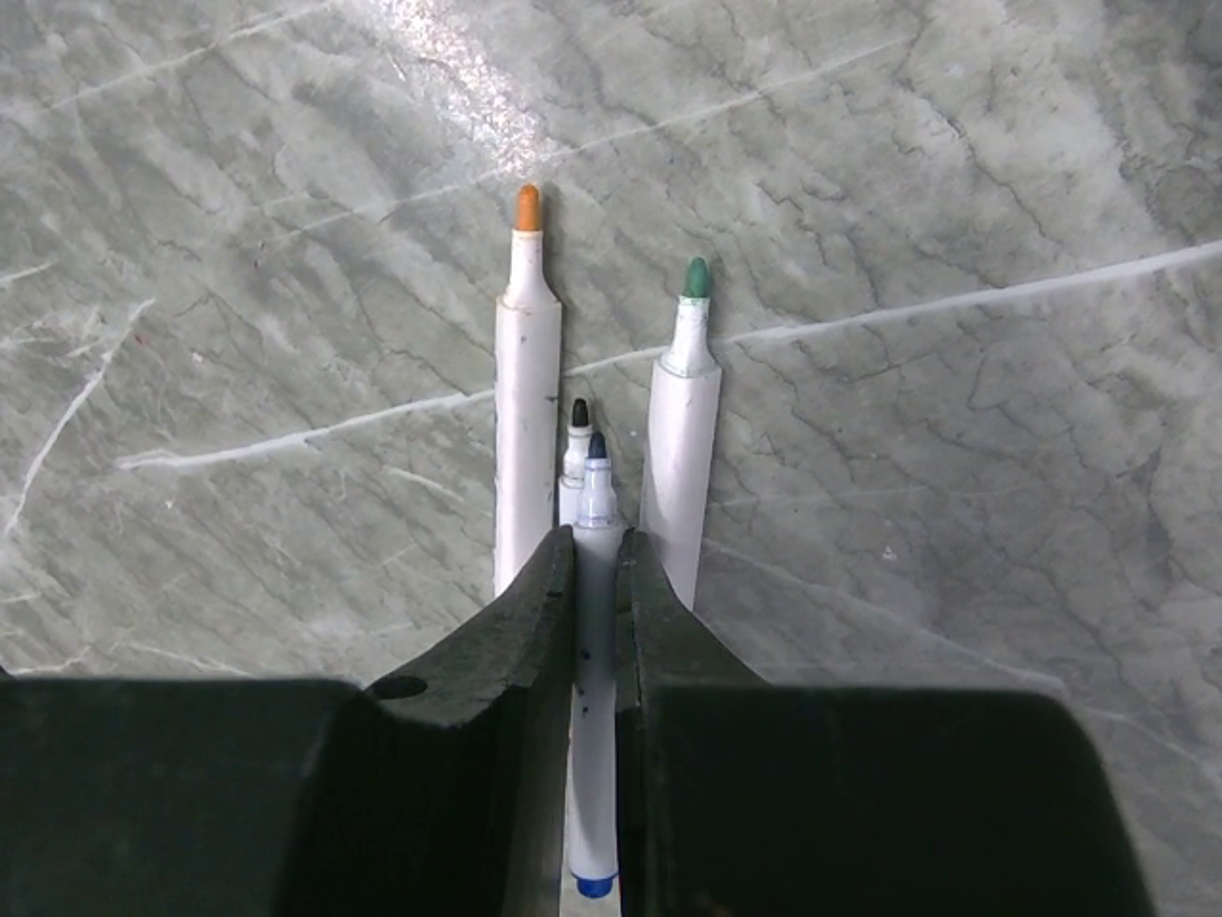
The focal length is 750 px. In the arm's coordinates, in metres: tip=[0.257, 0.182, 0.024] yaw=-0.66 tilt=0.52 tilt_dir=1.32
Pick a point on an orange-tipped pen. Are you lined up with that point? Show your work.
Orange-tipped pen: pixel (527, 199)
Spot straight below the gripper: (598, 547)
Offset right in the image ≈ -0.013 m
Offset up in the image ≈ 0.066 m
Image right, in the arm's axes = (cos(yaw), sin(yaw)) = (cos(-0.66), sin(-0.66)) = (0.790, -0.613)
Image up, in the arm's axes = (-sin(yaw), cos(yaw)) = (0.613, 0.790)
Move = offset right × image right + offset up × image up = -0.013 × (0.790, -0.613) + 0.066 × (0.613, 0.790) = (0.030, 0.060) m
Target = tip + move = (0.257, 0.182) + (0.030, 0.060) = (0.287, 0.242) m
Distance to move = √(0.030² + 0.060²) = 0.067 m
Lined up (within 0.02 m)? 0.067 ≥ 0.02, so no
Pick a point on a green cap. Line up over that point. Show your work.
Green cap: pixel (697, 285)
Spot straight below the gripper: (598, 547)
Offset right in the image ≈ 0.017 m
Offset up in the image ≈ 0.051 m
Image right, in the arm's axes = (cos(yaw), sin(yaw)) = (cos(-0.66), sin(-0.66)) = (0.790, -0.613)
Image up, in the arm's axes = (-sin(yaw), cos(yaw)) = (0.613, 0.790)
Move = offset right × image right + offset up × image up = 0.017 × (0.790, -0.613) + 0.051 × (0.613, 0.790) = (0.045, 0.030) m
Target = tip + move = (0.257, 0.182) + (0.045, 0.030) = (0.302, 0.212) m
Distance to move = √(0.045² + 0.030²) = 0.054 m
Lined up already (within 0.02 m)? 0.054 ≥ 0.02, so no
